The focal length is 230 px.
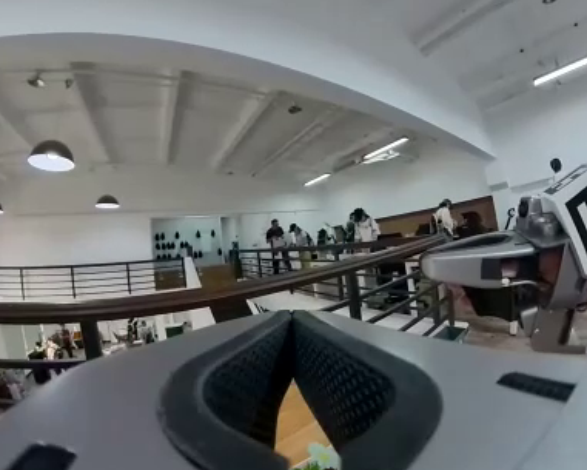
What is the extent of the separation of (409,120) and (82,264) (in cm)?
705.2

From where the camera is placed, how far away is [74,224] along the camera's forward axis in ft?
14.648

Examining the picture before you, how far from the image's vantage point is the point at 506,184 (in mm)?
3557

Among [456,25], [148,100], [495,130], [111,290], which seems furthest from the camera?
[111,290]

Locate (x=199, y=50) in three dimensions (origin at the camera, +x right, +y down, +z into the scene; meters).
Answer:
(-0.465, -0.886, 0.866)

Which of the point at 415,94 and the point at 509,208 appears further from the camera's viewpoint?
the point at 509,208

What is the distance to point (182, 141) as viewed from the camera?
4.609m

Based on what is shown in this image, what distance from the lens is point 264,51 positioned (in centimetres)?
103.6

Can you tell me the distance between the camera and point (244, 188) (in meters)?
6.347

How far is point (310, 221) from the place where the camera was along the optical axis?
6.085m

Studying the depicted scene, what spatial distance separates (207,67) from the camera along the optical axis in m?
0.986

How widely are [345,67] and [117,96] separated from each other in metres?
3.617

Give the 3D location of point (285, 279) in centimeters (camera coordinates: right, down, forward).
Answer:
(-3.5, 20.5, 106.3)

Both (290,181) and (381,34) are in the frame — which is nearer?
(381,34)

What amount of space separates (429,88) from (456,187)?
3.152 m

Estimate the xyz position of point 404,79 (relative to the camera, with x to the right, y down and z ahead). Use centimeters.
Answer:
(114.3, -154.3, 189.4)

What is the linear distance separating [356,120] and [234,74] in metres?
3.892

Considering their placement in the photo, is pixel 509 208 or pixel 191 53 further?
pixel 509 208

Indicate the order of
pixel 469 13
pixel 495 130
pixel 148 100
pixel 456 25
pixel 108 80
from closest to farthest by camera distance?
1. pixel 469 13
2. pixel 456 25
3. pixel 108 80
4. pixel 148 100
5. pixel 495 130

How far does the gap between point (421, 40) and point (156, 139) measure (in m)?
5.180

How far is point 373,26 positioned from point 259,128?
10.080ft

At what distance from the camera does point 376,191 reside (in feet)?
19.299

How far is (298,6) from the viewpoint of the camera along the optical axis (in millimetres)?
1262
